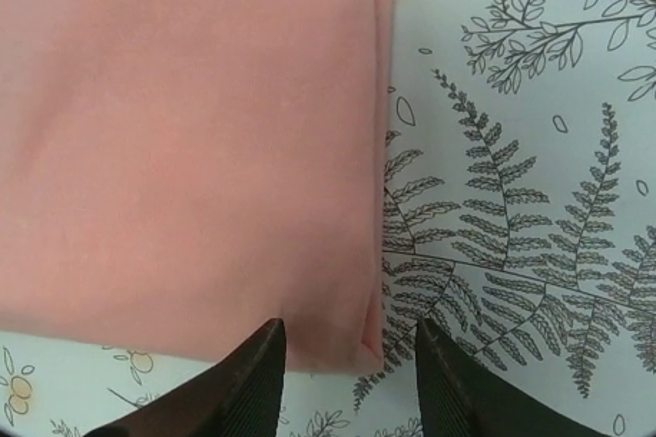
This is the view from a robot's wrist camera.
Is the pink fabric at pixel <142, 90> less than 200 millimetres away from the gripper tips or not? Yes.
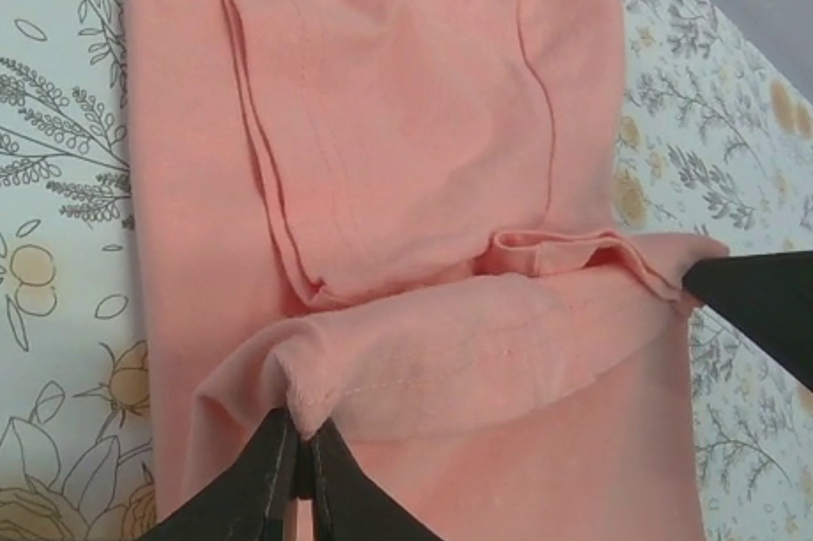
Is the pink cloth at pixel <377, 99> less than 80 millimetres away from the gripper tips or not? No.
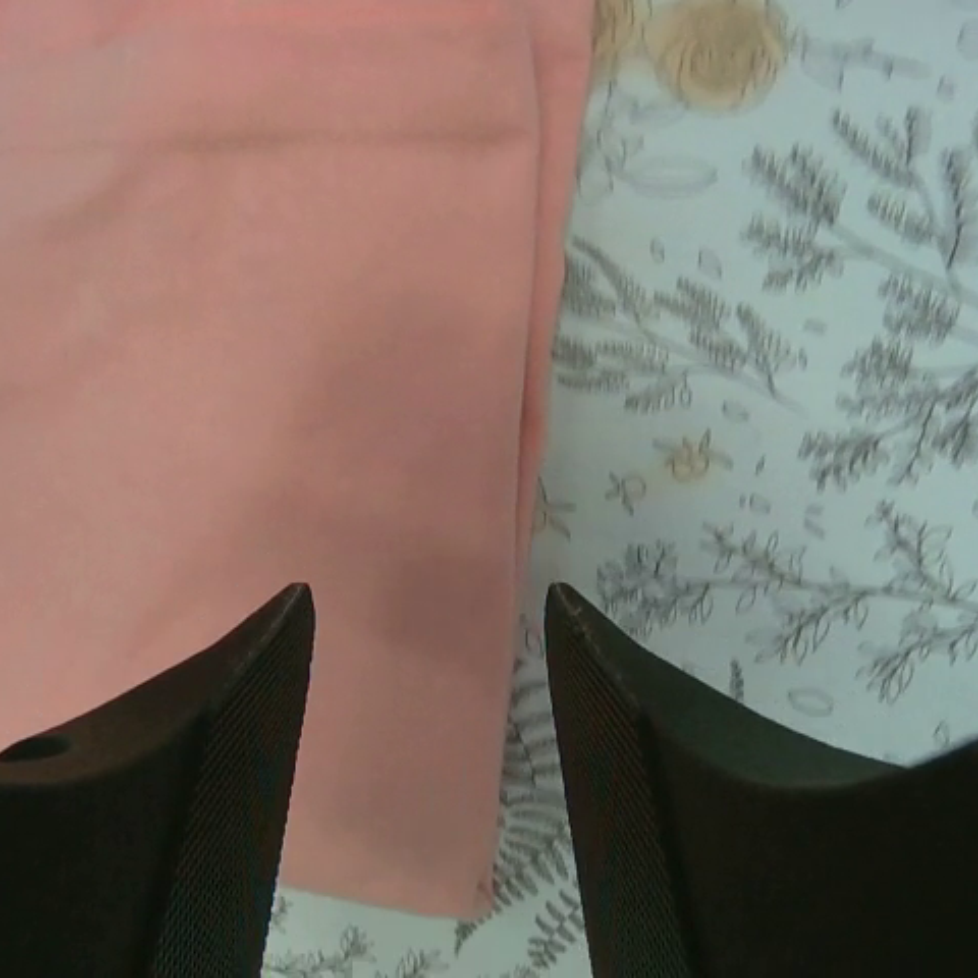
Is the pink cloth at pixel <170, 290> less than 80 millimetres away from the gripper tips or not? No.
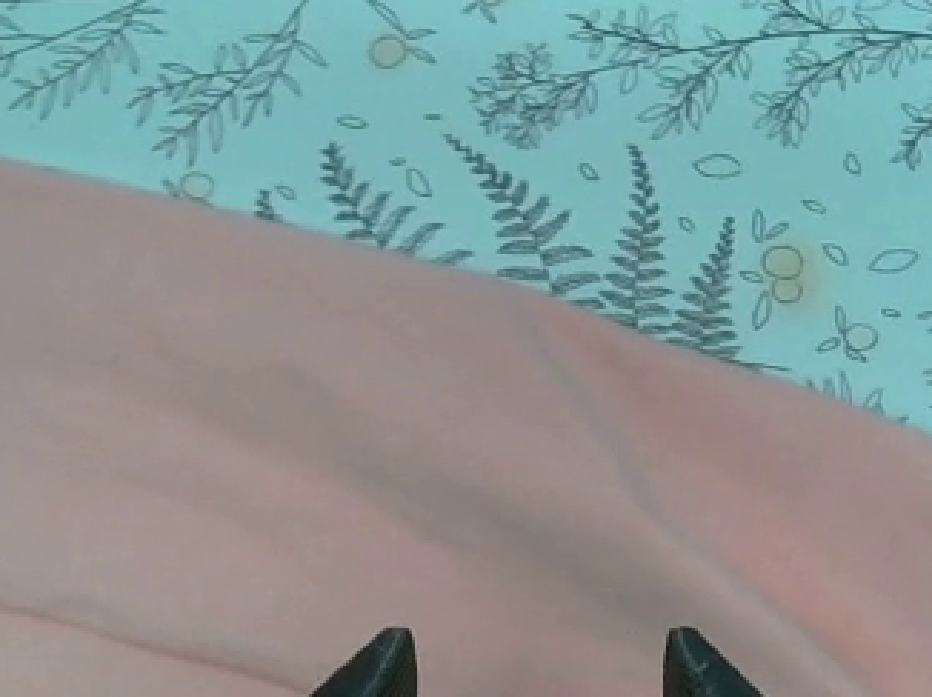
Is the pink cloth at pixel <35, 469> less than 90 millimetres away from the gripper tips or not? No.
